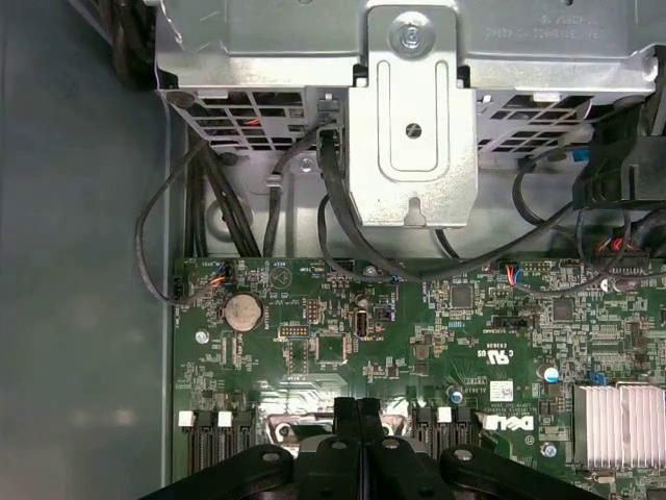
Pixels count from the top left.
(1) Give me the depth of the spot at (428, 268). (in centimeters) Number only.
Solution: 23.3
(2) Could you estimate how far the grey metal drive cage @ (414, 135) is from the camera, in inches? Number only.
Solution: 6.1
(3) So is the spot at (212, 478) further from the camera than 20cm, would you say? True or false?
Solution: False.
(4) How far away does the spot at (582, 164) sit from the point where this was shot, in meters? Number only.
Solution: 0.252
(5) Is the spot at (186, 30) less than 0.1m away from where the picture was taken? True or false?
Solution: False.
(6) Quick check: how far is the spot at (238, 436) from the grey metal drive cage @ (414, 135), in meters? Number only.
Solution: 0.179
